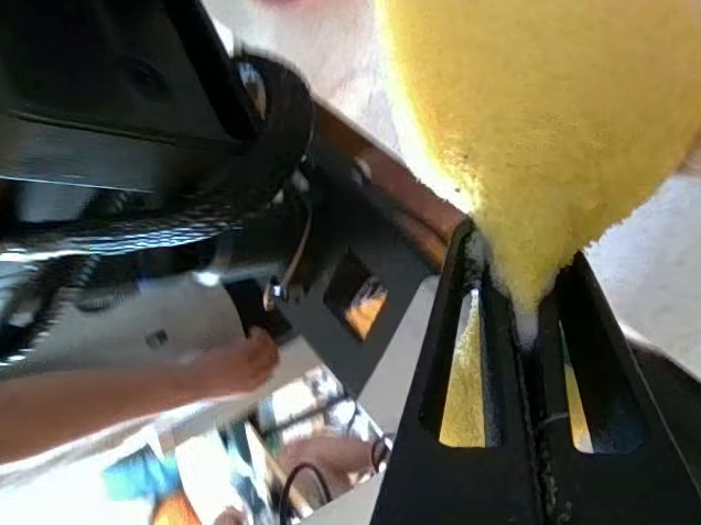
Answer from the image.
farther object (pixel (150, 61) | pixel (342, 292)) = pixel (342, 292)
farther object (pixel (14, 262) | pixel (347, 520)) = pixel (347, 520)
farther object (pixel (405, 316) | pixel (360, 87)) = pixel (405, 316)
